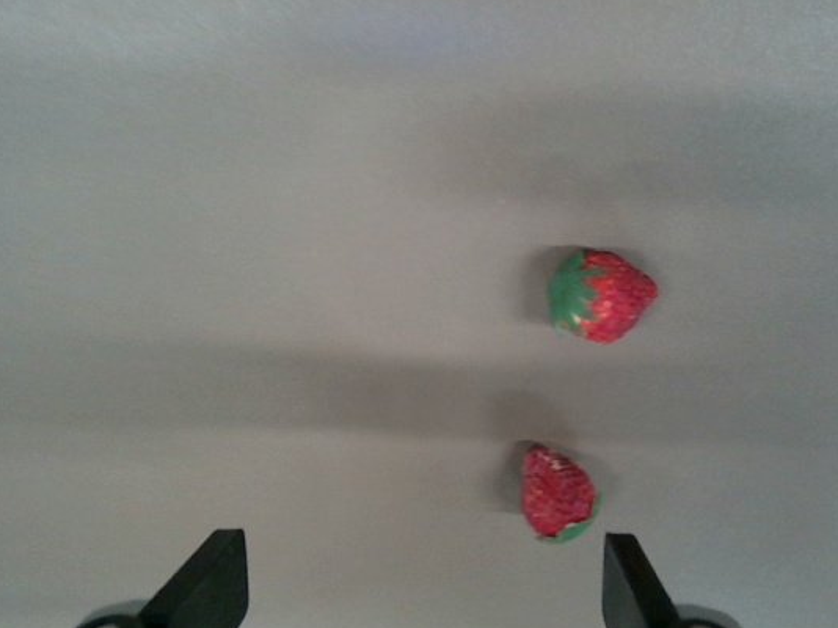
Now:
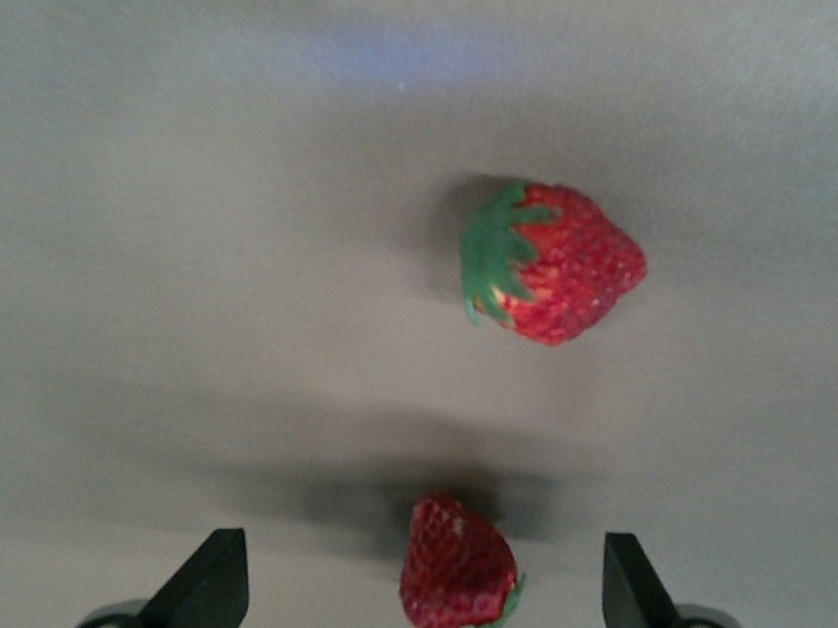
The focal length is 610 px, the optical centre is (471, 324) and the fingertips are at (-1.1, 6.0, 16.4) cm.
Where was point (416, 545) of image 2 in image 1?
[530, 479]
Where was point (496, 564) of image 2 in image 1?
[583, 485]
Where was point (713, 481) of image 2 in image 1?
[714, 418]
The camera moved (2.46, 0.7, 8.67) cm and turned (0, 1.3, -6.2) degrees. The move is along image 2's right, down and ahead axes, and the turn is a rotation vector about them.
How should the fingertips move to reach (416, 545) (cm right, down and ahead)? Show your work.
In image 1: (530, 479)
Lens distortion: small
With the camera's turn undone = (530, 479) rotated by (0, -1.3, 6.2) degrees = (499, 483)
Disparity in x = 499 − 416 = 83 px
Pixels from centre = 499 − 471 = 28 px
Depth = (focal length × move right − pixels from centre × move ahead) / disparity = (610 × 2.46 − 28 × 8.67) / 83 = (1500.6 − 242.76) / 83 = 1257.84 / 83 = 15.2 cm
Right of the camera = (x − centre x) × depth / focal length = (416 − 471) × 15.2 / 610 = -1.4 cm
Down from the camera = (y − centre y) × depth / focal length = (545 − 324) × 15.2 / 610 = 5.5 cm
From the fingertips = (right, down, depth) − fingertips = (-1.4, 5.5, 15.2) − (-1.1, 6.0, 16.4) = (-0.3, -0.5, -1.2) cm
Between the fingers? yes
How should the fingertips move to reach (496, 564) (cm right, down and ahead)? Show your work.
In image 1: (583, 485)
Lens distortion: small
With the camera's turn undone = (583, 485) rotated by (0, -1.3, 6.2) degrees = (551, 495)
Disparity in y = 495 − 564 = -69 px
Pixels from centre = 495 − 324 = 171 px
Depth = (focal length × move down − pixels from centre × move ahead) / disparity = (610 × 0.7 − 171 × 8.67) / (-69) = (427 − 1482.57) / (-69) = -1055.57 / (-69) = 15.3 cm
Right of the camera = (x − centre x) × depth / focal length = (496 − 471) × 15.3 / 610 = 0.6 cm
Down from the camera = (y − centre y) × depth / focal length = (564 − 324) × 15.3 / 610 = 6.0 cm
From the fingertips = (right, down, depth) − fingertips = (0.6, 6.0, 15.3) − (-1.1, 6.0, 16.4) = (1.7, 0.0, -1.1) cm
Between the fingers? yes
